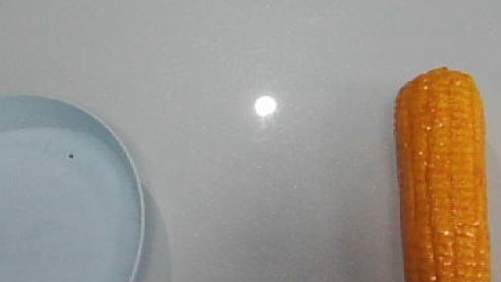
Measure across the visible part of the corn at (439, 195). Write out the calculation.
True size: about 3.9 cm
Edge pixels: (400, 197), (486, 193)
Size in pixels = sqrt((486 - 400)^2 + (197 - 193)^2) = 86 px
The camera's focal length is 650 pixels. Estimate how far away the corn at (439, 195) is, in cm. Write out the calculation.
Distance = focal length * true size / size in pixels = 650 * 3.9 / 86 = 29.5 cm
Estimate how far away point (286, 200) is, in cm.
35.7
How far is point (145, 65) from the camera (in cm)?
41.1
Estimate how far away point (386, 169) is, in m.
0.354
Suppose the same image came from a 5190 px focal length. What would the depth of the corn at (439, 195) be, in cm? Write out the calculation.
Distance = focal length * true size / size in pixels = 5190 * 3.9 / 86 = 235.4 cm
